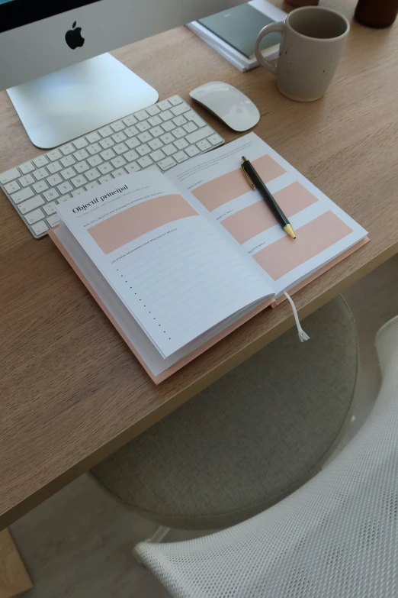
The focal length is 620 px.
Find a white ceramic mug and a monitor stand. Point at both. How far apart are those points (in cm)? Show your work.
White ceramic mug: at (306, 51), depth ~ 81.7 cm
Monitor stand: at (78, 99), depth ~ 87.7 cm
Offset across the image ~ 31.7 cm
Depth offset = 87.7 - 81.7 = 6.0 cm
Straight-line distance = sqrt(offset across the image**2 + depth offset**2) = sqrt(31.7**2 + 6.0**2) = 32.3 cm
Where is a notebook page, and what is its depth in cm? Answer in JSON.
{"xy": [161, 257], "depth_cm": 67.2}
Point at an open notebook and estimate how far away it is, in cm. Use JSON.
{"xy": [198, 247], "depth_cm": 68.4}
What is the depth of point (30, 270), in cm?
71.7
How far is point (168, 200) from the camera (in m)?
0.719
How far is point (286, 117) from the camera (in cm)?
86.9
